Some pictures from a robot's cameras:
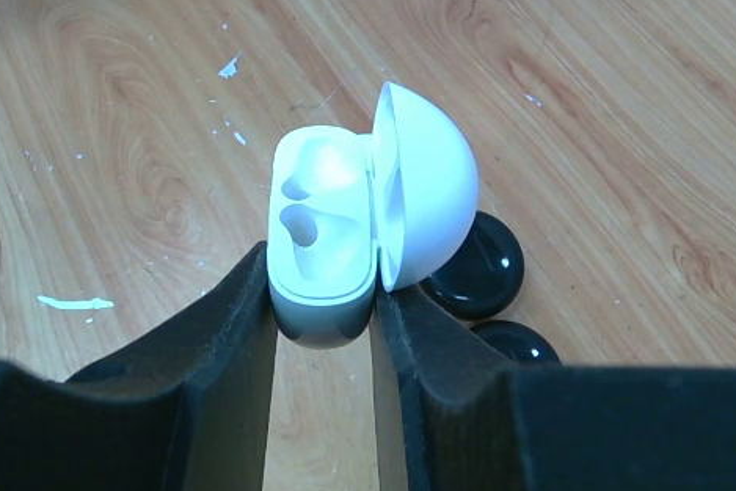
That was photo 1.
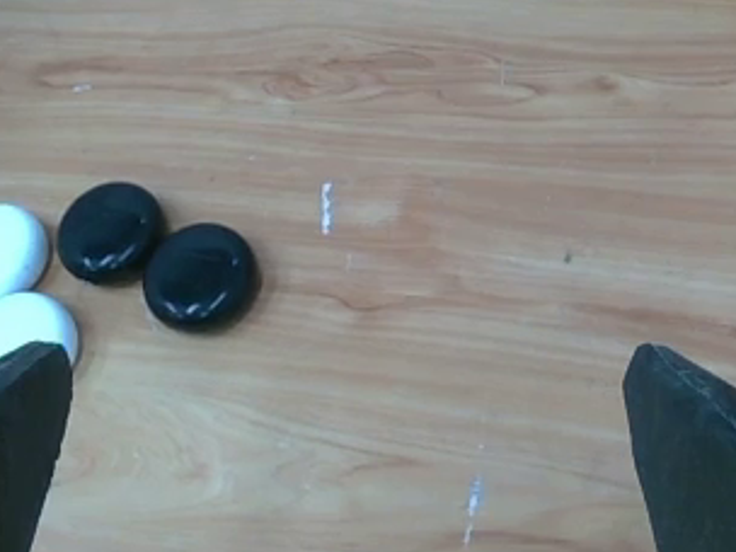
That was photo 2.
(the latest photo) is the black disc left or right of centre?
Left
